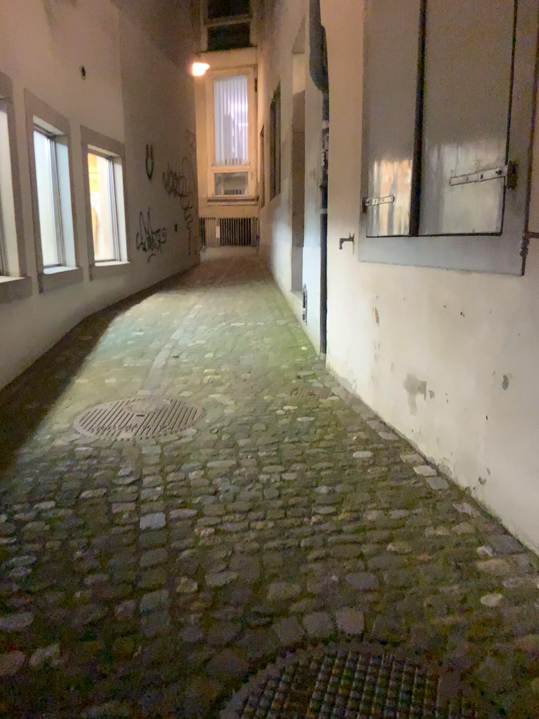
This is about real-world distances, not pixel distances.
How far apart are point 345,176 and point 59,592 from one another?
2736 millimetres

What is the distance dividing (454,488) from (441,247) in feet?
3.23

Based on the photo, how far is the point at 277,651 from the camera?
161 centimetres

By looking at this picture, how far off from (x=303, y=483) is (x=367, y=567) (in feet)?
2.03

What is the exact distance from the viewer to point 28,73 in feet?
15.2

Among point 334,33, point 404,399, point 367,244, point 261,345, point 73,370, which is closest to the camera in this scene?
point 404,399

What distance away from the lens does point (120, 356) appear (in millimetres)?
4438

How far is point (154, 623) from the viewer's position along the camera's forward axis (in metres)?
1.72

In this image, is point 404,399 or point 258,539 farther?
point 404,399

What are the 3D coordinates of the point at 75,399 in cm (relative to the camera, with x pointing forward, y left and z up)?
(357, 115, -28)

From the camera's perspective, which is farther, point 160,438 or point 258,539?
point 160,438

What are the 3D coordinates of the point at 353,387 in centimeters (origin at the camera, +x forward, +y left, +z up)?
(363, -52, -22)

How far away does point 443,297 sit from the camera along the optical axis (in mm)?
2443

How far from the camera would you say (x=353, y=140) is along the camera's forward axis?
3.37m

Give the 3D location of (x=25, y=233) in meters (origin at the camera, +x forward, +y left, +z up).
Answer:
(4.13, 1.69, 0.82)

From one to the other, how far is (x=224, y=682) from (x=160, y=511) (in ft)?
2.89

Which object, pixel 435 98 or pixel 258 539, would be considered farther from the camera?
pixel 435 98

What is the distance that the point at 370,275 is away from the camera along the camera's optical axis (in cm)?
326

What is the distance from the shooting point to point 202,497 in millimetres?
2410

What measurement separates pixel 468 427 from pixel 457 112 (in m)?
1.20

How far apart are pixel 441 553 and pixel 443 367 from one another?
79cm

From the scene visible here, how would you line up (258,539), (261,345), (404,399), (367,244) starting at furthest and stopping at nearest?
(261,345)
(367,244)
(404,399)
(258,539)

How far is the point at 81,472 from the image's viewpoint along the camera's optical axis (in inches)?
104
